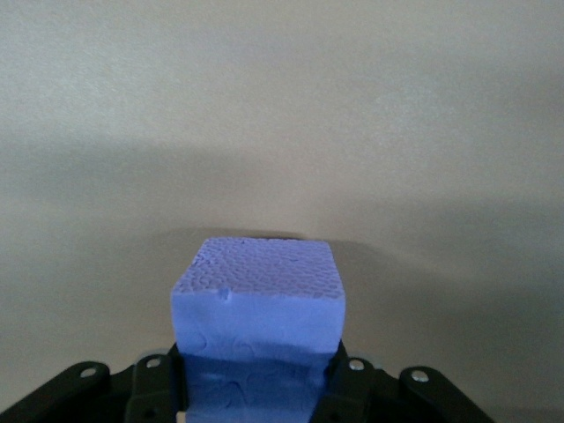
Is the spot at (69, 174) nearer the camera than the periwinkle-blue block at (258, 308) is?
Answer: No
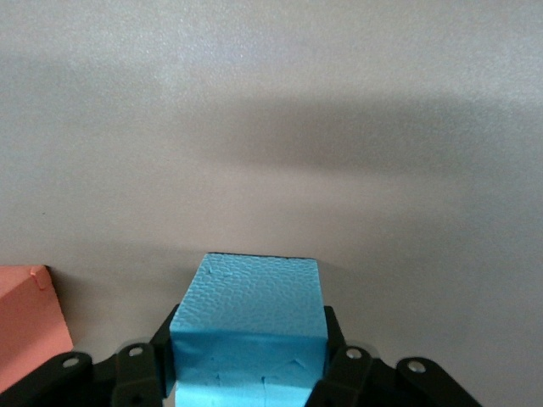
Is the light blue block at (249, 314) nearer the camera than the orange block at (25, 322) is?
Answer: Yes
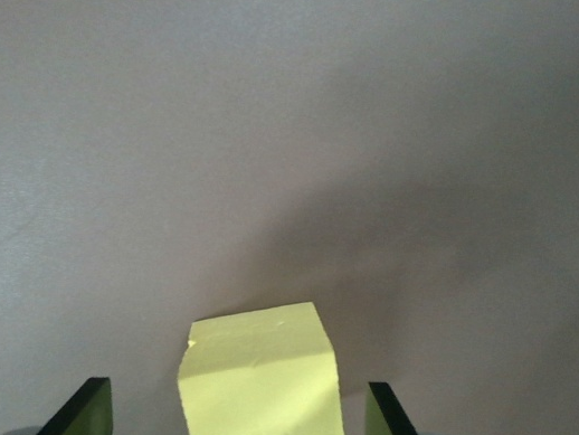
Is the spot at (177, 74) nearer the camera than the small matte yellow foam cube at (263, 406) is?
Answer: No
